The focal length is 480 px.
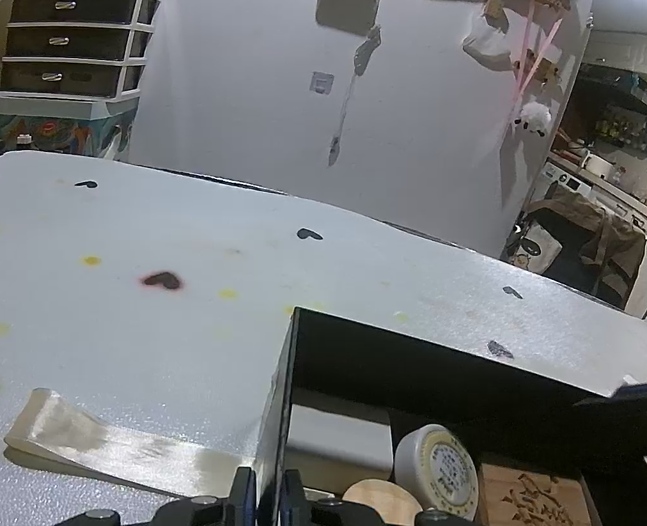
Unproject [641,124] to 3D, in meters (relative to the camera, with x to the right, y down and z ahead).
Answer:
(2.197, -1.087, 2.695)

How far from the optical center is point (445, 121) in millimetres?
1253

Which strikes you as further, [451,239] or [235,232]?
[451,239]

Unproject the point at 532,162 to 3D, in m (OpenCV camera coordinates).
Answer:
(0.609, -0.318, 1.294)

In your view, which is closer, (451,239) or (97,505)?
(97,505)

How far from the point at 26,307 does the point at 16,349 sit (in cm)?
4.5

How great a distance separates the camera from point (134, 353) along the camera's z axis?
0.846ft

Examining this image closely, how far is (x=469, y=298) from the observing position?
19.27 inches

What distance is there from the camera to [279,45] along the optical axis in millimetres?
1171

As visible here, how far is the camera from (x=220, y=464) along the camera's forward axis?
8.02 inches

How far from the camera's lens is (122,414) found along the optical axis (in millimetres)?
215

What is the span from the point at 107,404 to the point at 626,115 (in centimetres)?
372.3

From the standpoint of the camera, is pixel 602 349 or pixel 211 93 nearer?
pixel 602 349

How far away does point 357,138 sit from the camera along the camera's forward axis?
50.16 inches

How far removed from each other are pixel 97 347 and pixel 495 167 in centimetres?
126.7

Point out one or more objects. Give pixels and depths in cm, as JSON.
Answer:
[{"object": "shiny tape strip", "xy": [119, 448], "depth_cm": 19.2}, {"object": "black open box", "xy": [407, 369], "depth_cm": 23.1}, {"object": "white block", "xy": [337, 433], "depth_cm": 20.6}, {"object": "carved wooden coaster", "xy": [537, 510], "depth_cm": 20.6}, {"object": "round white tape measure", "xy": [444, 465], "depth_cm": 20.5}]

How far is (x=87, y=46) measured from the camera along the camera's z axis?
3.050 ft

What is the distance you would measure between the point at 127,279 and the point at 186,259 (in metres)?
0.061
